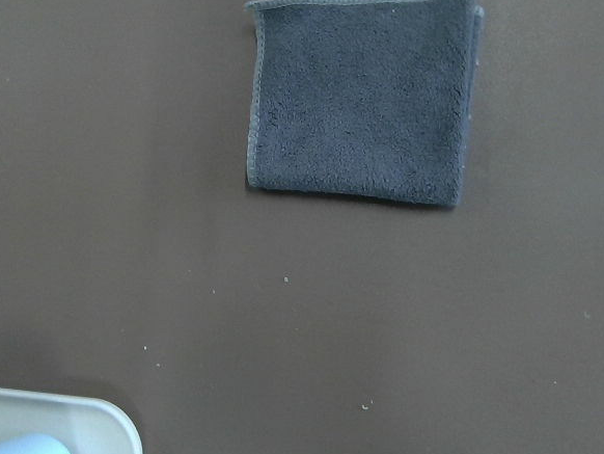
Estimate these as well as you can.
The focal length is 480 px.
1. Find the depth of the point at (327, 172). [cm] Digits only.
27.4
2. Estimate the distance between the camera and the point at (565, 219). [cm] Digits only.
26.9
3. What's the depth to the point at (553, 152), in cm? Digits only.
27.3
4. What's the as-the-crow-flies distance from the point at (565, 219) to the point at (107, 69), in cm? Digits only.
29.4
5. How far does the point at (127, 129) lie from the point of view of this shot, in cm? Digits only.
30.7
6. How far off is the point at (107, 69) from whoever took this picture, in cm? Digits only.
31.2
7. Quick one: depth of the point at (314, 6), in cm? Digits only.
28.7
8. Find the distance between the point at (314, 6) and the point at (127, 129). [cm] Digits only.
14.0
